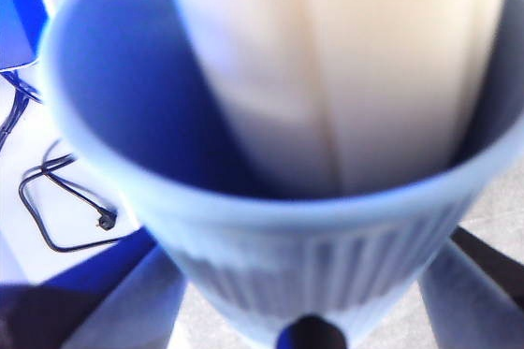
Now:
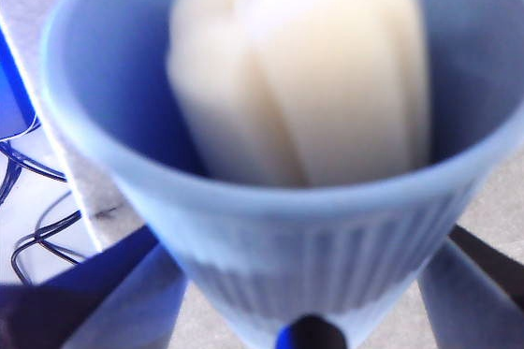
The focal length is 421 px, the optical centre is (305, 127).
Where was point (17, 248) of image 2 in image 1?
[24, 179]
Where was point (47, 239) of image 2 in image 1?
[54, 172]
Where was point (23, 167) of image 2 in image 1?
[31, 98]
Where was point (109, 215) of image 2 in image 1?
hidden
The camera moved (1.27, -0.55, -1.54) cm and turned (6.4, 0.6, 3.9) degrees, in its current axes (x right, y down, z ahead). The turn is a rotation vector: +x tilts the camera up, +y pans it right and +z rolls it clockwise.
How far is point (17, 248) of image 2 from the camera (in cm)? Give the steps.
Match in image 1: (24, 179)
Lens distortion: small
With the camera's turn undone = (24, 179) rotated by (-6.4, -0.6, -3.9) degrees = (17, 248)
Parallax in x = 17 - 17 = 0 px, too small to triangulate
Depth ≈ 106.5 cm
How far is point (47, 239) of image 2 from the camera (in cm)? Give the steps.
Match in image 1: (54, 172)
Lens distortion: small
With the camera's turn undone = (54, 172) rotated by (-6.4, -0.6, -3.9) degrees = (48, 239)
Parallax in x = 48 - 47 = 1 px, too small to triangulate
Depth ≈ 108.5 cm
